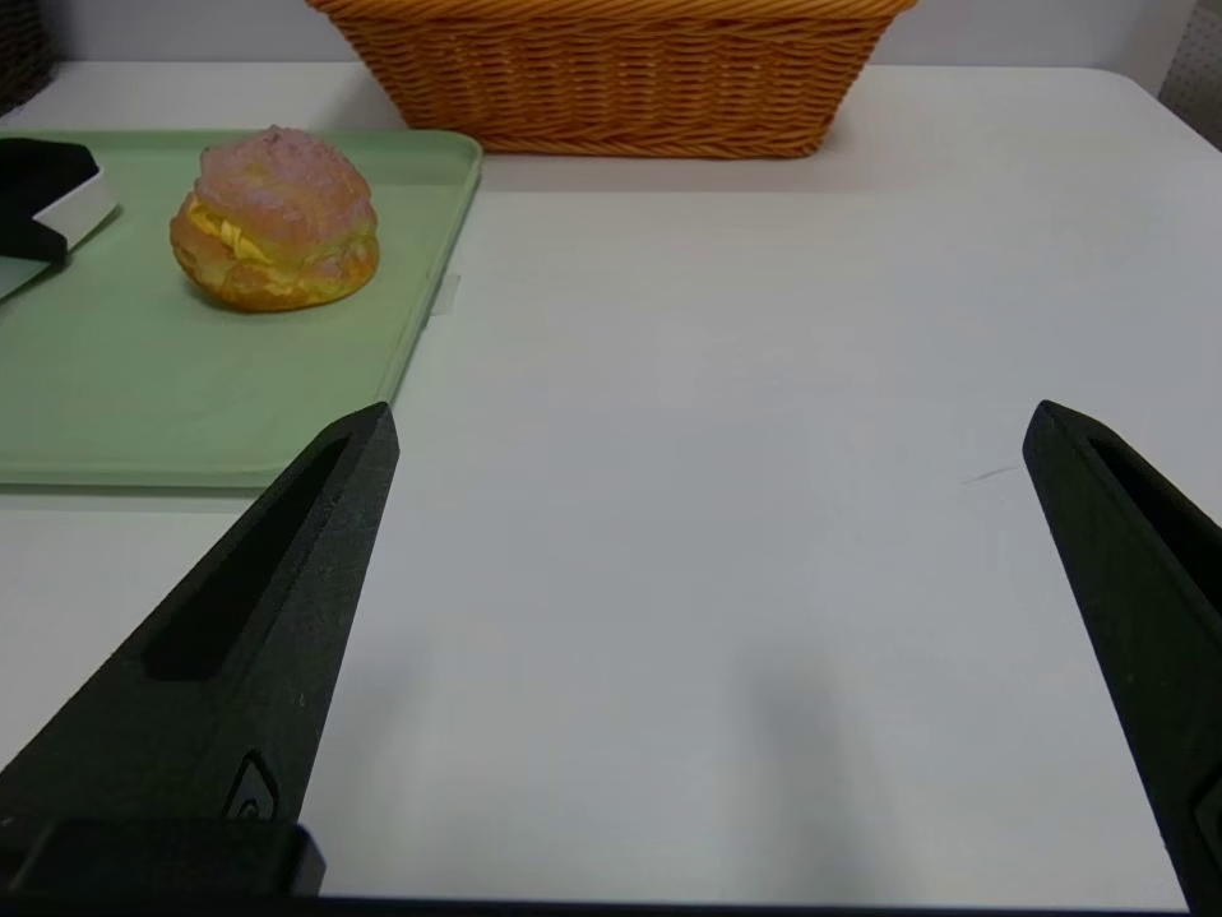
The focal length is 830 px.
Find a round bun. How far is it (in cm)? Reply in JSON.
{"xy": [276, 246], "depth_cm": 31.7}
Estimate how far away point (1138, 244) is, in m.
0.385
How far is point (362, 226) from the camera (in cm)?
33.7
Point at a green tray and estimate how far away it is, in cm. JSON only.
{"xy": [111, 384], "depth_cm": 30.2}
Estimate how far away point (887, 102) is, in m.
0.514
